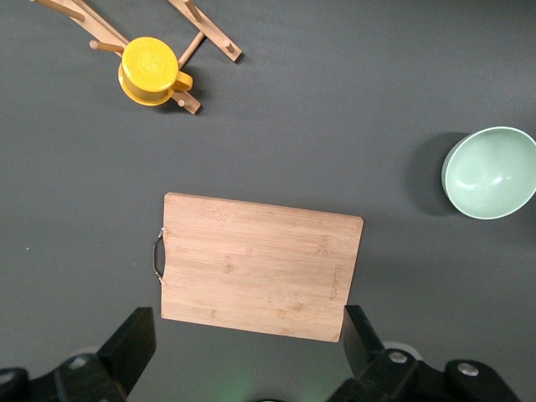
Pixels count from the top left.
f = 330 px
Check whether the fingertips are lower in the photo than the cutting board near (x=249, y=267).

yes

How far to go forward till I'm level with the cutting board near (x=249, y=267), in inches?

15.5 inches

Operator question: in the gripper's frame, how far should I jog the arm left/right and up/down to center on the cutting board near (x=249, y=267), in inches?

1.0 inches left, 3.2 inches down

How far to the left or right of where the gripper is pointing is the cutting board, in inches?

1.0 inches left

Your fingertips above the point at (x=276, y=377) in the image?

yes

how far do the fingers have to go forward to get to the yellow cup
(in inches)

10.0 inches

